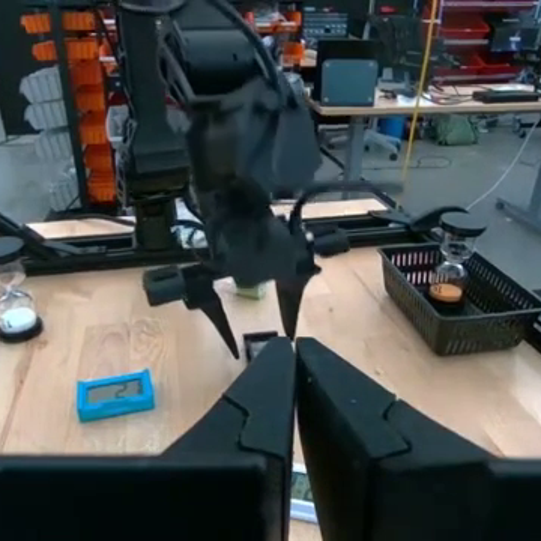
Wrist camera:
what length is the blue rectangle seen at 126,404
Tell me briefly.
close to 0.062 m
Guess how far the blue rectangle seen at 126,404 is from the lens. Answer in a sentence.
I'd say 0.406 m.
